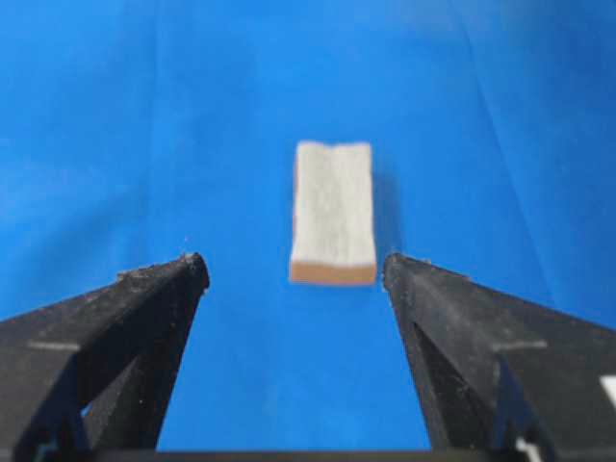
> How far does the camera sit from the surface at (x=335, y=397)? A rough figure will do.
15 inches
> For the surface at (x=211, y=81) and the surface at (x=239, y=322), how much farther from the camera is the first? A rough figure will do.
5 inches
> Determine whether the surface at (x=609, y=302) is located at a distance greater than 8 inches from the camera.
yep
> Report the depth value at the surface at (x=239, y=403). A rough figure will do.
15 inches
